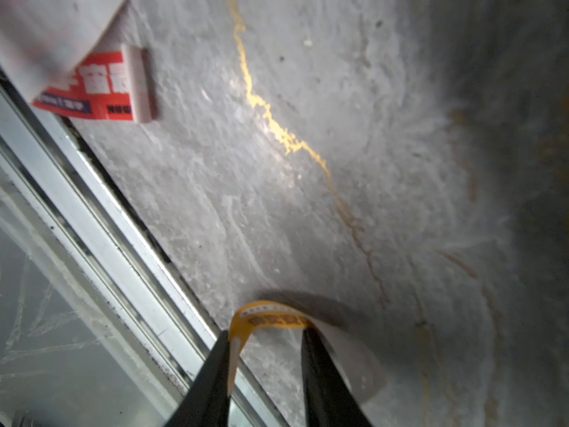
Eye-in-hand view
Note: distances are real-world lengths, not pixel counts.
how far is it the spot at pixel 219,231 to the spot at pixel 233,378
2 inches
Okay, the spot at pixel 478,281 versus the spot at pixel 85,398: which one's closer to the camera?
(A) the spot at pixel 85,398
(B) the spot at pixel 478,281
(B)
What's the range from the camera to the spot at pixel 219,231?
(A) 3 inches
(B) 2 inches
(A)
